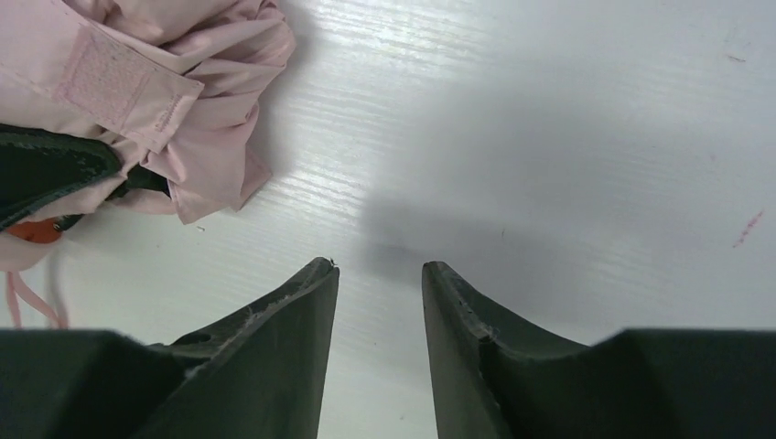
Prompt: Should the end effector go left or right so it's aligned with the pink cloth at (135, 73)?
Response: Left

Prompt: With 0.069 m more along my pointing direction, would I still be short of the pink cloth at (135, 73)? Reply YES or NO.
Response: NO

